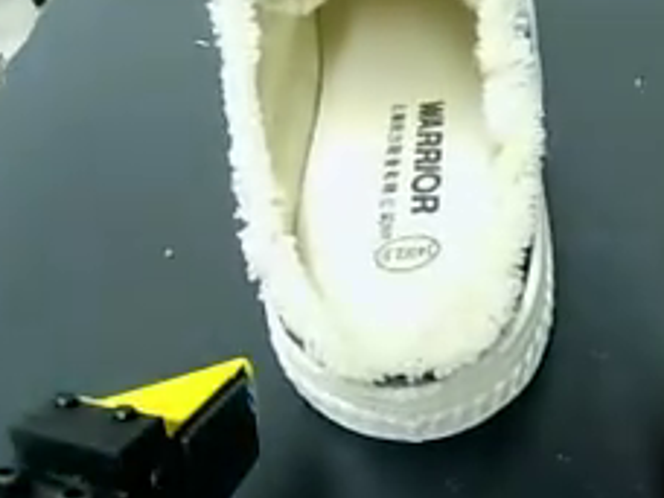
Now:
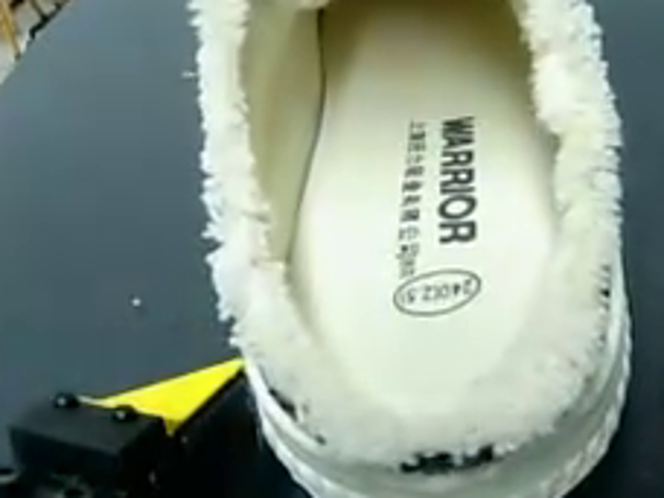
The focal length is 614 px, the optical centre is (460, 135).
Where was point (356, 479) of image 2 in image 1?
[344, 391]
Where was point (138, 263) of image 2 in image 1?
[167, 216]
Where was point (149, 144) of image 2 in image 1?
[169, 108]
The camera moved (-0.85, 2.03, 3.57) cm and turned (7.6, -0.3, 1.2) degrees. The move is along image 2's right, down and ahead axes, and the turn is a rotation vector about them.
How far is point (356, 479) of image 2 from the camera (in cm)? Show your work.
In image 1: (344, 391)
Lens distortion: too large to triangulate
Depth: about 8.9 cm
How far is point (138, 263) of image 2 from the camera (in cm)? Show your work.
In image 1: (167, 216)
Lens distortion: too large to triangulate
Depth: about 16.2 cm
